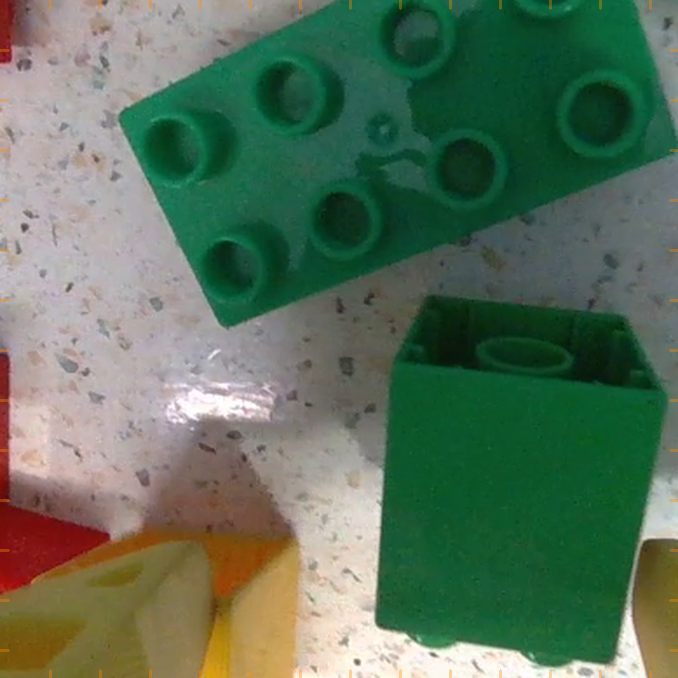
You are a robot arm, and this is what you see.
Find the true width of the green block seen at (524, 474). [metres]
0.031 meters
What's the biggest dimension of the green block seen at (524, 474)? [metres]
0.047 meters
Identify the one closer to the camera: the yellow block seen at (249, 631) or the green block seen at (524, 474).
the green block
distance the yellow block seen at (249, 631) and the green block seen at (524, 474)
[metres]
0.056 meters
